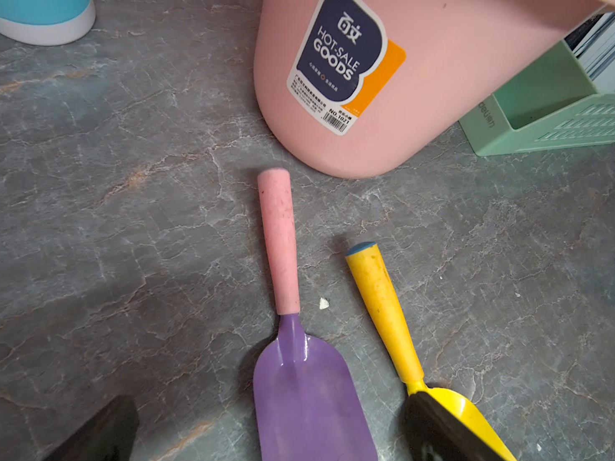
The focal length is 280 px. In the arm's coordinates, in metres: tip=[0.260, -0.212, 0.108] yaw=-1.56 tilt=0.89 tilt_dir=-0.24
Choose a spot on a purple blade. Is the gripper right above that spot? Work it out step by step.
Purple blade: at (317, 443)
Going straight down, the gripper lands at: (227, 389)
Offset right in the image ≈ 0.056 m
Offset up in the image ≈ -0.030 m
Image right, in the arm's axes = (cos(yaw), sin(yaw)) = (cos(-1.56), sin(-1.56)) = (0.011, -1.000)
Image up, in the arm's axes = (-sin(yaw), cos(yaw)) = (1.000, 0.011)
Move = offset right * image right + offset up * image up = 0.056 * (0.011, -1.000) + (-0.030) * (1.000, 0.011) = (-0.029, -0.056) m
New position = tip + move = (0.260, -0.212) + (-0.029, -0.056) = (0.231, -0.268) m
Length of the move = sqrt((-0.029)^2 + (-0.056)^2) = 0.063 m
Lined up (within 0.02 m)? 0.063 >= 0.02, so no
